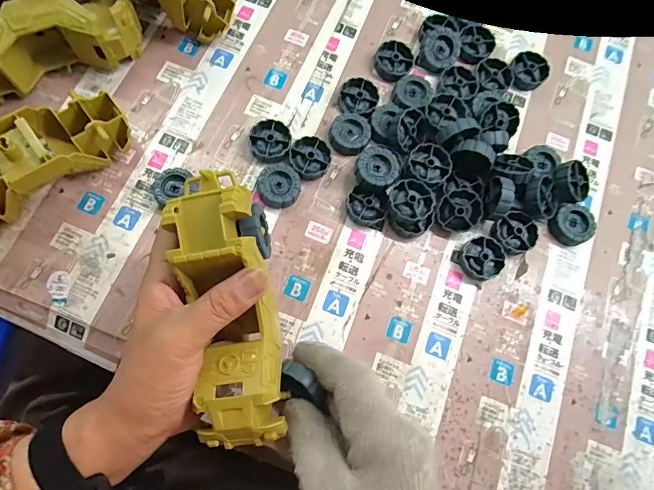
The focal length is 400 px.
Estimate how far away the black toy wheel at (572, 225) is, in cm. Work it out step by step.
Edges: (547, 225), (596, 225)
Physical span ≈ 4.6 cm
Apparent span = 596 − 547 = 49 px
Distance from the camera = focal length × physical span ÷ apparent span = 400 × 4.6 ÷ 49 = 37.6 cm
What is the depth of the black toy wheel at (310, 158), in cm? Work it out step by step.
Edges: (309, 136), (309, 181)
Physical span ≈ 4.2 cm
Apparent span = 181 − 136 = 45 px
Distance from the camera = focal length × physical span ÷ apparent span = 400 × 4.2 ÷ 45 = 37.3 cm
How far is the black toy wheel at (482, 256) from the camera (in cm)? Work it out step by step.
Edges: (458, 258), (506, 258)
Physical span ≈ 4.3 cm
Apparent span = 506 − 458 = 48 px
Distance from the camera = focal length × physical span ÷ apparent span = 400 × 4.3 ÷ 48 = 35.8 cm
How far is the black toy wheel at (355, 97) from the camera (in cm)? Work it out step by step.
Edges: (337, 99), (379, 98)
Physical span ≈ 4.1 cm
Apparent span = √((379 − 337)² + (99 − 98)²) = 42 px
Distance from the camera = focal length × physical span ÷ apparent span = 400 × 4.1 ÷ 42 = 39.0 cm
